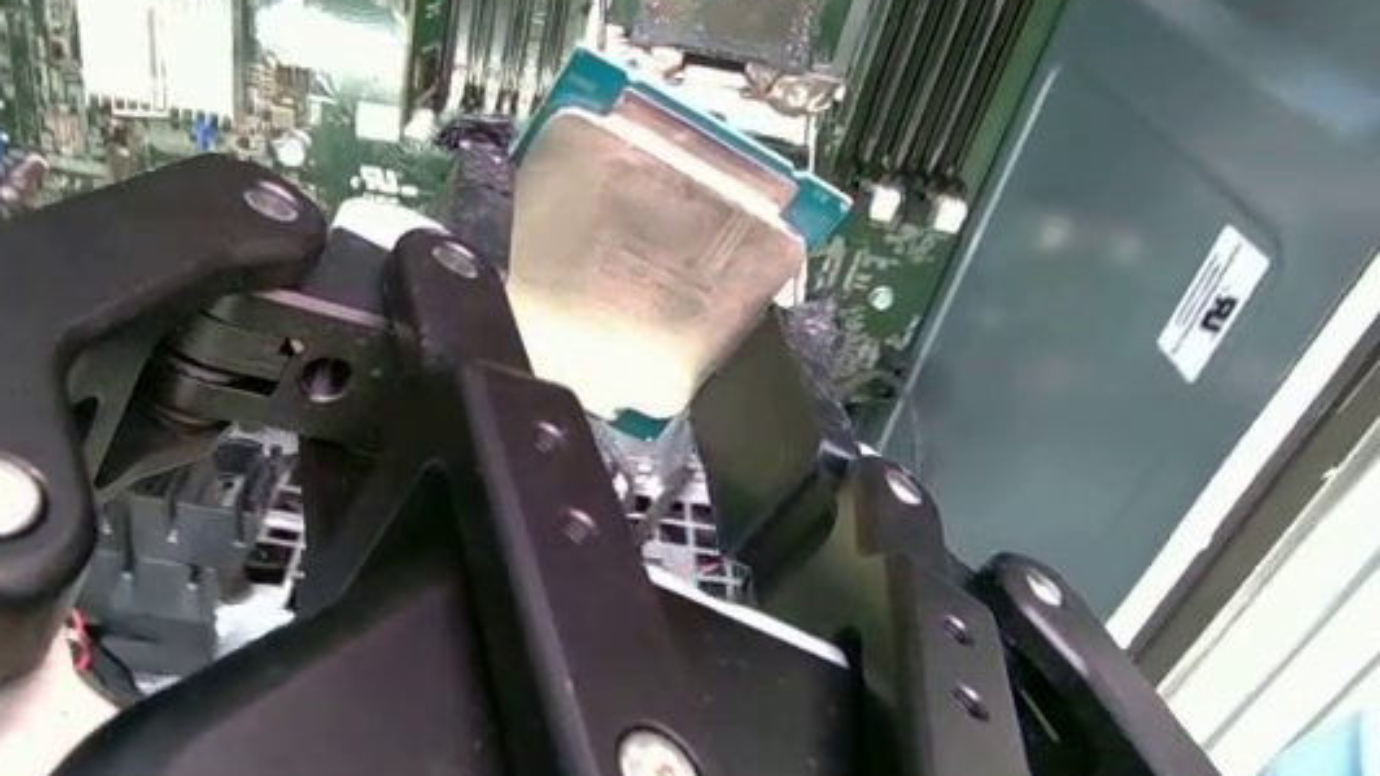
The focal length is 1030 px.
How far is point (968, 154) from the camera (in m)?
0.305
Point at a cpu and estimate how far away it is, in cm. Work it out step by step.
Location: (654, 255)
Endpoints: (514, 174), (751, 324)
Size in pixels = √((751 - 514)² + (324 - 174)²) = 280 px
Physical size ≈ 4.1 cm
Depth = focal length × physical size / size in pixels = 1030 × 4.1 / 280 = 15.1 cm
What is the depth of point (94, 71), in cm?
29.8
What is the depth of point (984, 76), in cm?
29.2
